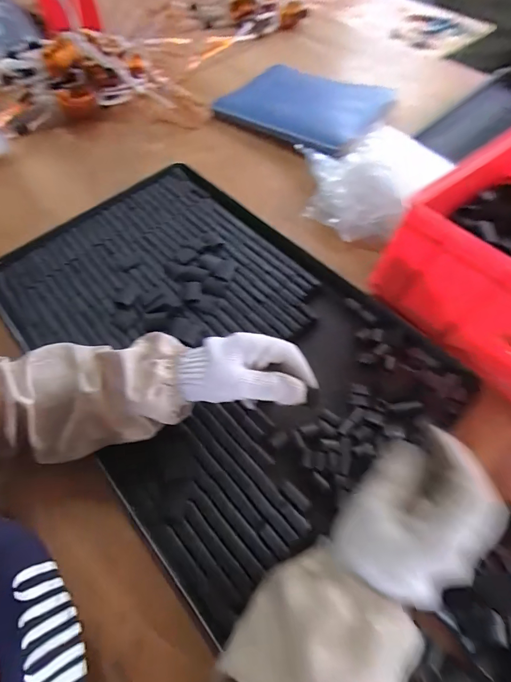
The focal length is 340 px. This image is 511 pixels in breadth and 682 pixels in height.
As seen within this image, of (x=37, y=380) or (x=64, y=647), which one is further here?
(x=37, y=380)

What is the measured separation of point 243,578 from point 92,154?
743 mm

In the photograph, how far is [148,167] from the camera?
0.637 m

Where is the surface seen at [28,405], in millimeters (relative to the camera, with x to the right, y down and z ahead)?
(-221, 62, 312)

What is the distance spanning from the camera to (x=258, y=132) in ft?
2.250

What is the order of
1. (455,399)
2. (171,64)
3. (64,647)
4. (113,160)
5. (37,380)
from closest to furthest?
1. (64,647)
2. (37,380)
3. (455,399)
4. (113,160)
5. (171,64)

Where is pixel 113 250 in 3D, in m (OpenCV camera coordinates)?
(-0.223, -0.141, 0.511)

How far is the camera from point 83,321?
45.8 centimetres

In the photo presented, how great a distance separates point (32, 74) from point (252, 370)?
0.852 m

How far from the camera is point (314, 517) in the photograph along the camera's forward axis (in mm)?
359

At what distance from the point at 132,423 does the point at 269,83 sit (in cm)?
77.4

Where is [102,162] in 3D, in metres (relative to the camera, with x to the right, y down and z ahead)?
(-0.304, -0.351, 0.636)

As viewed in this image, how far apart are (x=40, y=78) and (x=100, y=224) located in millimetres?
464

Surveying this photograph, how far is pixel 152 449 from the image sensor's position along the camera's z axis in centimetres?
36.8

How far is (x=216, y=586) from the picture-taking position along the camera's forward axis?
12.96 inches

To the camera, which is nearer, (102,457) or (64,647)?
(64,647)

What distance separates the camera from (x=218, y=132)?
69.8 cm

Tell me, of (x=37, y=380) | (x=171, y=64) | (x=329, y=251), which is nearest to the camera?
(x=37, y=380)

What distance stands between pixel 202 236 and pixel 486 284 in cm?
37.1

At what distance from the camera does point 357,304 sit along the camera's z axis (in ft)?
1.624

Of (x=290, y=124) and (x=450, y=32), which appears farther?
(x=450, y=32)

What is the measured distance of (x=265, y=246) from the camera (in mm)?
531

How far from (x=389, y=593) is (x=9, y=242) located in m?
0.686
